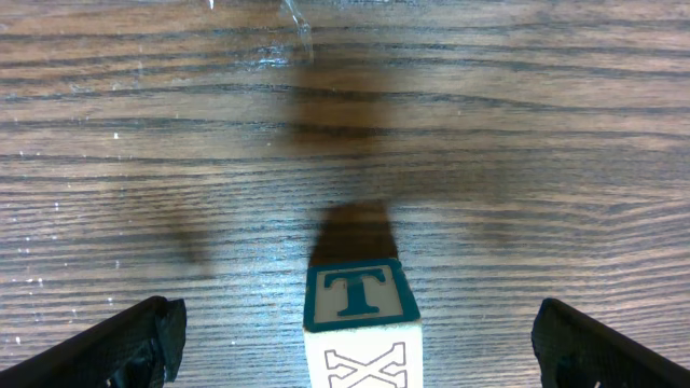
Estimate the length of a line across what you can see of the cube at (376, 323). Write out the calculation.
Physical size ≈ 2.9 cm
Endpoints: (304, 323), (421, 323)
Size in pixels = 421 − 304 = 117 px
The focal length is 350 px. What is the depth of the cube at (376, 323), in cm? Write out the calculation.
Distance from the camera = focal length × physical size / size in pixels = 350 × 2.9 / 117 = 8.7 cm
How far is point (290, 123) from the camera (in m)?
0.095
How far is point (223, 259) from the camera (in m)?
0.109
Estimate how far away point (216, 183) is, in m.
0.100
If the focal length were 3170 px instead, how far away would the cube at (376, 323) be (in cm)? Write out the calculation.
Distance from the camera = focal length × physical size / size in pixels = 3170 × 2.9 / 117 = 78.6 cm
